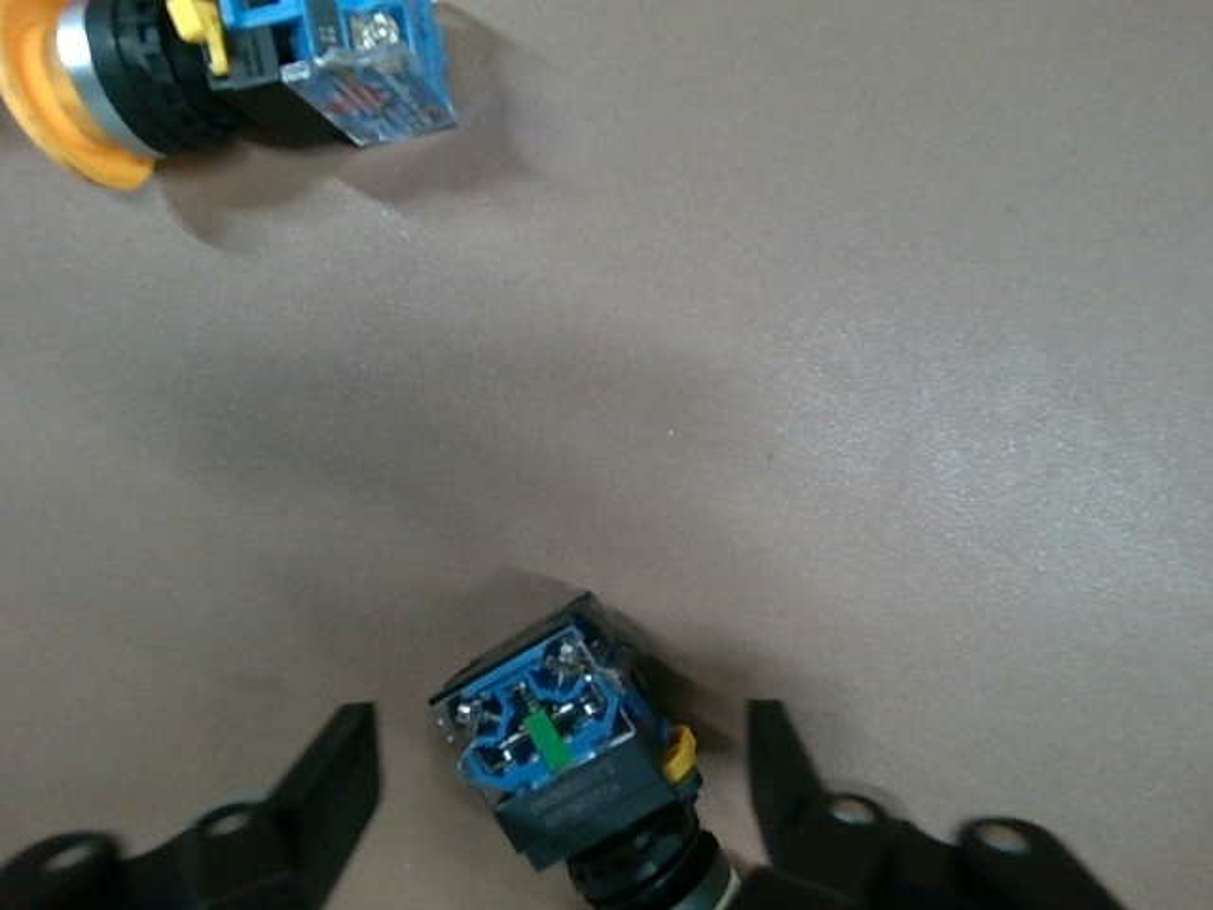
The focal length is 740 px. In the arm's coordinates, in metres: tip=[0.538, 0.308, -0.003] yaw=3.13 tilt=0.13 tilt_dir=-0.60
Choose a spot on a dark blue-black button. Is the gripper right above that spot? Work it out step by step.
Dark blue-black button: at (560, 749)
Spot straight below the gripper: (562, 725)
Offset right in the image ≈ 0.004 m
Offset up in the image ≈ 0.007 m (measured parallel to the ground, though from here the point appears below the landing spot)
Image right, in the arm's axes = (cos(yaw), sin(yaw)) = (cos(3.13), sin(3.13)) = (-1.000, 0.012)
Image up, in the arm's axes = (-sin(yaw), cos(yaw)) = (-0.012, -1.000)
Move = offset right × image right + offset up × image up = 0.004 × (-1.000, 0.012) + 0.007 × (-0.012, -1.000) = (-0.004, -0.007) m
Goal = tip + move = (0.538, 0.308) + (-0.004, -0.007) = (0.534, 0.301) m
Length of the move = √((-0.004)² + (-0.007)²) = 0.008 m
Lined up (within 0.02 m)? 0.008 < 0.02, so yes
